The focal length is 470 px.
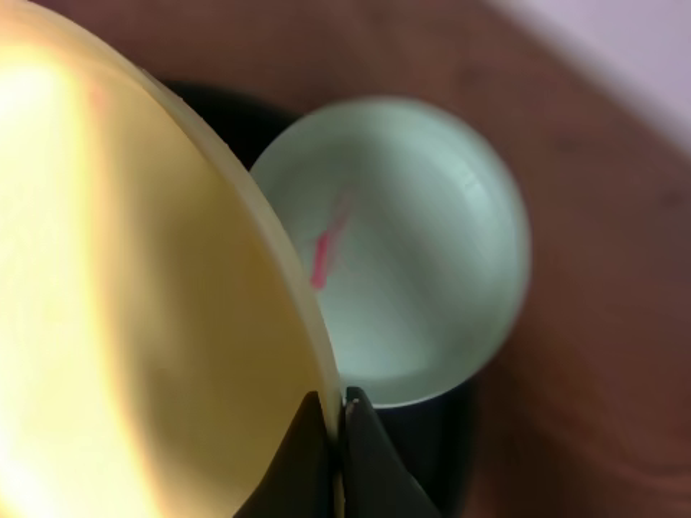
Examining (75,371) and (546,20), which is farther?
(546,20)

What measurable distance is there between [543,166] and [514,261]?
14.4cm

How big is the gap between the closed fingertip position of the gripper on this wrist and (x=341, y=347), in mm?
203

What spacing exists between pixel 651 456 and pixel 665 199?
0.808 ft

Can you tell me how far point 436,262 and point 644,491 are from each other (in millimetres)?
272

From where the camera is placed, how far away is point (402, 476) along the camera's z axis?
64 mm

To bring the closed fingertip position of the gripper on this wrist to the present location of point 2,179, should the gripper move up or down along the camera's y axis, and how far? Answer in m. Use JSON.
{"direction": "up", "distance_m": 0.059}

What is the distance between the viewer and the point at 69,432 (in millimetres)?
151

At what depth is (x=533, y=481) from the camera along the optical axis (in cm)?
35.0

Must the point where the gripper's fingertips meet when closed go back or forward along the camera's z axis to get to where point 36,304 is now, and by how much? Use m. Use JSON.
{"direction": "forward", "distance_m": 0.052}

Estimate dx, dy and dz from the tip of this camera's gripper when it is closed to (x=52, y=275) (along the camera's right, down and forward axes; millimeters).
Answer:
(-88, -29, 48)

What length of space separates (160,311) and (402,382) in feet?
0.66

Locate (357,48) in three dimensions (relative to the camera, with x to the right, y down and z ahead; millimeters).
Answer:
(9, -164, 362)

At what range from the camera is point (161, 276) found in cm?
13.1

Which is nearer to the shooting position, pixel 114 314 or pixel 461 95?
pixel 114 314

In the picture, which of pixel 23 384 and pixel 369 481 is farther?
pixel 23 384

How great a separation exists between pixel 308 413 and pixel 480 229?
264 millimetres

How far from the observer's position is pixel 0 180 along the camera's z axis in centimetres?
13.9

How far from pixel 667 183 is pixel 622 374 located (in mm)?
211

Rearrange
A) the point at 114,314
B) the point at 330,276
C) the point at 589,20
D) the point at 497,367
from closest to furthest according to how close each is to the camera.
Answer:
the point at 114,314
the point at 330,276
the point at 497,367
the point at 589,20

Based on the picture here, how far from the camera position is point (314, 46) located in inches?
13.62

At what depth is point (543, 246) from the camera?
1.311 feet

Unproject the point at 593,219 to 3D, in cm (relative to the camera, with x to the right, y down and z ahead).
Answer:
(22.3, -3.6, 43.1)

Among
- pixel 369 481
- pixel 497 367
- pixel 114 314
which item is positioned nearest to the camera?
pixel 369 481

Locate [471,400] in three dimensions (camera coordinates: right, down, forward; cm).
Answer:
(8.8, 10.0, 33.4)

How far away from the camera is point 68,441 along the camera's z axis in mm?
151

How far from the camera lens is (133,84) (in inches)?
4.73
